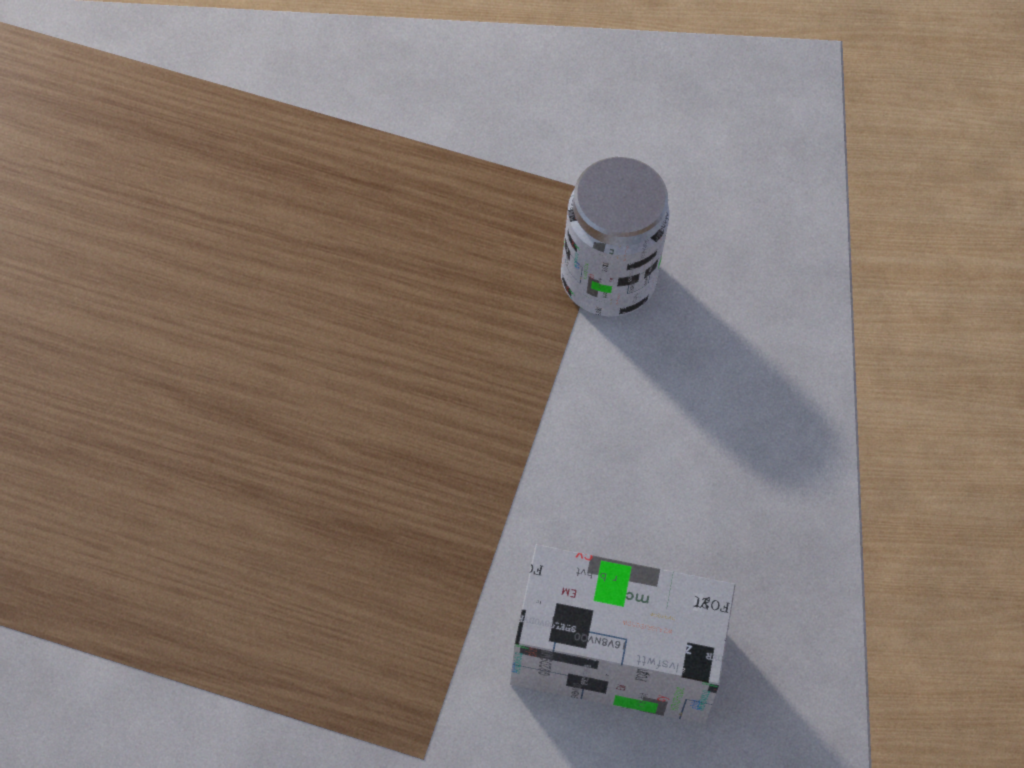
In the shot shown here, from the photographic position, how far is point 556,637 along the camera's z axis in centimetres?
127.2

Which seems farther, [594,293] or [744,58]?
[744,58]

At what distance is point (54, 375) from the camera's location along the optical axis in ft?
4.657

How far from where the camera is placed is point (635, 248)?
4.518 feet

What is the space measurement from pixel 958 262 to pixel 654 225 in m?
0.994

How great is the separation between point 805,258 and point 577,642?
358mm

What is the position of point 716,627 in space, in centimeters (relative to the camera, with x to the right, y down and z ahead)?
(12.1, 14.4, 127.8)

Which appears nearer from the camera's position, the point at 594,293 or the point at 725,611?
the point at 725,611

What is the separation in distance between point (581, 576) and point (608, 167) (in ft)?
0.889

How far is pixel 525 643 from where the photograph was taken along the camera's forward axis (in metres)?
1.269

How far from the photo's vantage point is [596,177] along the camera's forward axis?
54.31 inches

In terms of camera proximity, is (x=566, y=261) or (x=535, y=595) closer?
(x=535, y=595)

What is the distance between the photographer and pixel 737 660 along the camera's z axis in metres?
1.347

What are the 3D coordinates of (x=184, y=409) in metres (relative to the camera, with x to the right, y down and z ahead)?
(-0.214, 0.017, 1.412)

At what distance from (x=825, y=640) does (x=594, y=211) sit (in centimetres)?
30.7

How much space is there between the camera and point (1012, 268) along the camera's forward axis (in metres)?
2.283

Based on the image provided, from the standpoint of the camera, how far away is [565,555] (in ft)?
4.251
